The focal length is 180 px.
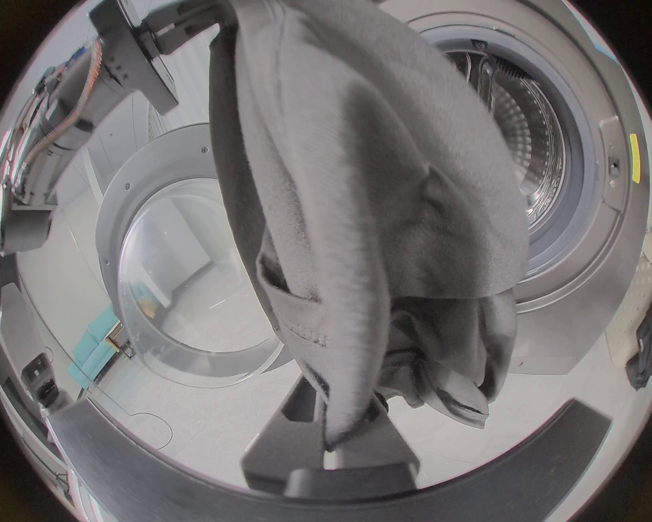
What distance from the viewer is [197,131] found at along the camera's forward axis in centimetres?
16.8

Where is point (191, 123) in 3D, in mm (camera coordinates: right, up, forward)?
(-186, 188, 164)

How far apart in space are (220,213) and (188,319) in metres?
0.19

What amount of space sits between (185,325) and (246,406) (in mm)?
497

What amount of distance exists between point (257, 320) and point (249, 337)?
0.137 feet

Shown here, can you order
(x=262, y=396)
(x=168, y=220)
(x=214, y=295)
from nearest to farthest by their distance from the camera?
1. (x=168, y=220)
2. (x=214, y=295)
3. (x=262, y=396)

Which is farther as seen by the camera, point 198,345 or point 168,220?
point 198,345

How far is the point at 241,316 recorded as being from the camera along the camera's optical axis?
280 mm

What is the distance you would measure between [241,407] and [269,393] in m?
0.14

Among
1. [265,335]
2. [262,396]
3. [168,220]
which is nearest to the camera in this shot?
[168,220]

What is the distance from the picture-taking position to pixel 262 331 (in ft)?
0.99

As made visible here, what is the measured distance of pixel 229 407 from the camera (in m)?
0.50

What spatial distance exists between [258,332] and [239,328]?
35 mm

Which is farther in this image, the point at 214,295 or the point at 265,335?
the point at 265,335

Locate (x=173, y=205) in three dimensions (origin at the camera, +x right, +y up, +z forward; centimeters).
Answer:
(-21.0, 7.5, 18.7)

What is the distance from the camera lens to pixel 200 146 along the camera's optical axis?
17.6cm

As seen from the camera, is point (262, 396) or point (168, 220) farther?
point (262, 396)

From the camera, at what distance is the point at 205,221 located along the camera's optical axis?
21.2 centimetres

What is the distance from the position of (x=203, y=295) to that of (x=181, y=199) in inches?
5.96

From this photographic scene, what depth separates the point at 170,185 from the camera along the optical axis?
17.9cm

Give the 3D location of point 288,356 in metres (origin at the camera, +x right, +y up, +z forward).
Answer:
(-0.078, -0.193, 0.324)

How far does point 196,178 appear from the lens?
0.620 ft

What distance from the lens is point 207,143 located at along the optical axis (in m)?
0.18
